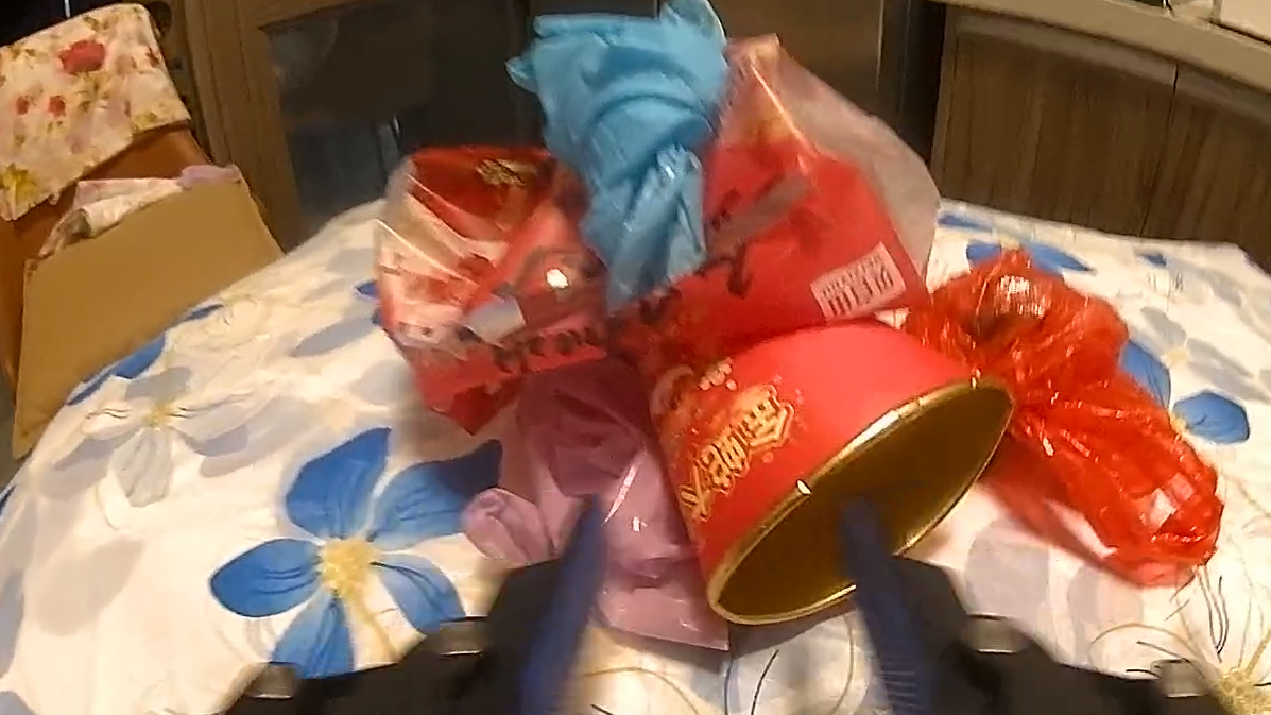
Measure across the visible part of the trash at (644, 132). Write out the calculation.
Physical span ≈ 4.0 cm
Endpoints: (566, 167), (723, 98)
Apparent span = √((723 - 566)² + (167 - 98)²) = 171 px
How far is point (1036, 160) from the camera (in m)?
0.775
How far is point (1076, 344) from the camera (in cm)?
17.3
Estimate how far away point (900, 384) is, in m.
0.130
